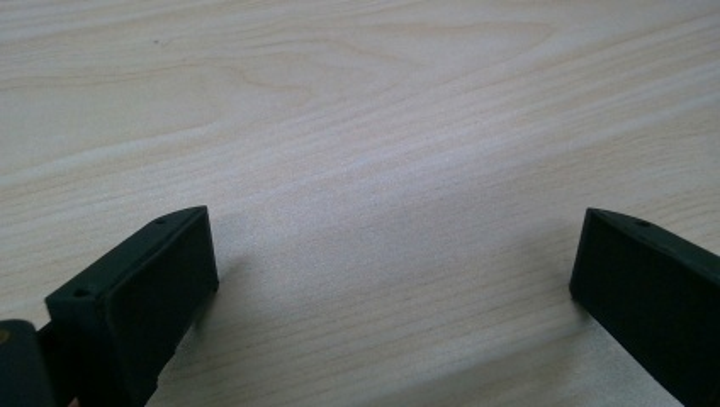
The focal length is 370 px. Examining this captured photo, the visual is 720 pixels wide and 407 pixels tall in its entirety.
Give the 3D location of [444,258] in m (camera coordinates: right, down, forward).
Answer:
(0.024, 0.015, 0.101)

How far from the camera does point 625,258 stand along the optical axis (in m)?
0.072

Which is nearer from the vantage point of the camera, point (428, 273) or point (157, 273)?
point (157, 273)

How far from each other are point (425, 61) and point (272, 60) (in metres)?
0.055

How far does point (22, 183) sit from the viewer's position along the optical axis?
0.112m

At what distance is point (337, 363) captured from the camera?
91 millimetres

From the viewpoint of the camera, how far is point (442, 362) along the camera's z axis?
9.1 cm

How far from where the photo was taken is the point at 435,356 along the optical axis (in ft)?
0.300

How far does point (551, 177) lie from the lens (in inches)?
4.37

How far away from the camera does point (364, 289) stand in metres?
0.098

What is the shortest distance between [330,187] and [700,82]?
0.438ft

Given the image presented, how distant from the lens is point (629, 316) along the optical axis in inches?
2.85

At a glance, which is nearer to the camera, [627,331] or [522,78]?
[627,331]

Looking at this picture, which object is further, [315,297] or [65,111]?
[65,111]

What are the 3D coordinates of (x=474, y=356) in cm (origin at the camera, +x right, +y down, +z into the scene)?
(2.9, 3.9, 9.1)

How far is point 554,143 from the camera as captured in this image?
0.381ft

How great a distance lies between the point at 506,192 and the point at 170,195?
100mm

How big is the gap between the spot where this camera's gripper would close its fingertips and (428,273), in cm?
2.0

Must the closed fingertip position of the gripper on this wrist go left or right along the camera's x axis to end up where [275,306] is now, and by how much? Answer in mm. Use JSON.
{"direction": "left", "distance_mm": 32}

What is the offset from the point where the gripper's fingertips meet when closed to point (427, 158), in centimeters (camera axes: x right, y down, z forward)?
(1.1, -2.0, 0.2)

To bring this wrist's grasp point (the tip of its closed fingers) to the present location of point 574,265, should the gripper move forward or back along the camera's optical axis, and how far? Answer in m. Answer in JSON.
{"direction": "back", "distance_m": 0.021}

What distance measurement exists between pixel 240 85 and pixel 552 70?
11.0cm

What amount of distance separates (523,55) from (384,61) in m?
0.051

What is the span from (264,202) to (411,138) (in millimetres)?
50

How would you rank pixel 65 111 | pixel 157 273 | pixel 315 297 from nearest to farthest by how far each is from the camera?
pixel 157 273, pixel 315 297, pixel 65 111

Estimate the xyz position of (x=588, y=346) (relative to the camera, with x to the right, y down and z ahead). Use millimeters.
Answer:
(59, 37, 93)

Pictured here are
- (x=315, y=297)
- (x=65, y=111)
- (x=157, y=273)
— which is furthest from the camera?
(x=65, y=111)
